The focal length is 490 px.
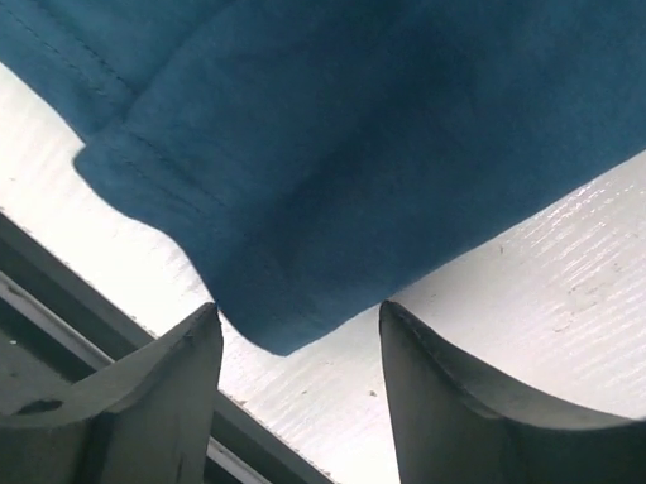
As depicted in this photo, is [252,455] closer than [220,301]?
No

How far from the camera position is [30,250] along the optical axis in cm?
15.6

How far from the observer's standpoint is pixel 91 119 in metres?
0.13

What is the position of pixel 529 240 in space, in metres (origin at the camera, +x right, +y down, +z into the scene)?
(0.060, 0.000, 0.146)

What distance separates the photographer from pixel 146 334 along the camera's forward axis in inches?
6.60

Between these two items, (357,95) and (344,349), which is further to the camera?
(344,349)

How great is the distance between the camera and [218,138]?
0.13m

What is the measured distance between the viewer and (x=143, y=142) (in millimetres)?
130

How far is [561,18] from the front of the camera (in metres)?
0.11

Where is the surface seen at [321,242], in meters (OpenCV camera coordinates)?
(0.000, 0.000, 0.139)

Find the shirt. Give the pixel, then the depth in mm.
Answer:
(407,110), 124 mm

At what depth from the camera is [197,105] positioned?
12.4cm

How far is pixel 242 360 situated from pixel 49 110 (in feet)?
0.32

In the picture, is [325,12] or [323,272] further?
[323,272]

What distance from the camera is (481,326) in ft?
0.52

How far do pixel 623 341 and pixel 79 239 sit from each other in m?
0.18

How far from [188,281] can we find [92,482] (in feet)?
0.33
